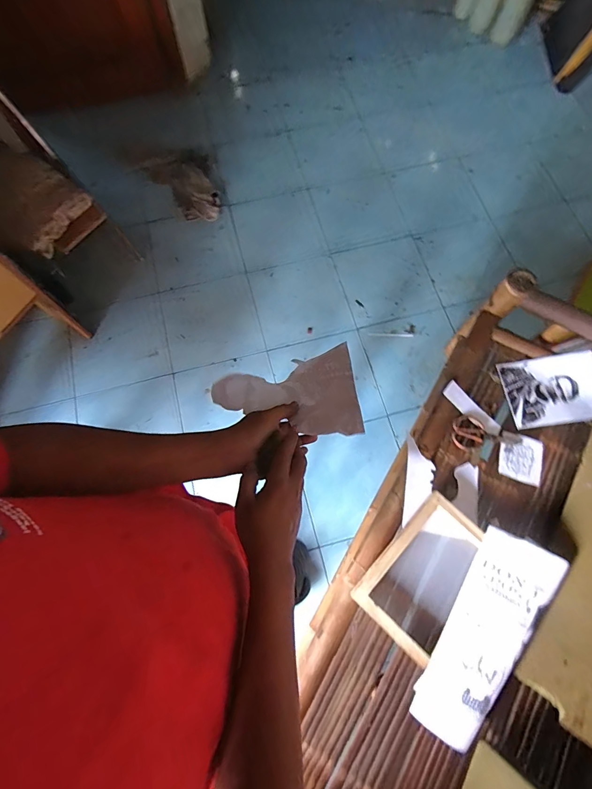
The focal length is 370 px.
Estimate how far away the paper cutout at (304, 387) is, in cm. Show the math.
Edges: (213, 402), (353, 373)
Physical span ≈ 20.2 cm
Span in the image = √((353 − 213)² + (402 − 373)²) = 143 px
Distance = focal length × physical span / span in the image = 370 × 20.2 / 143 = 52.3 cm
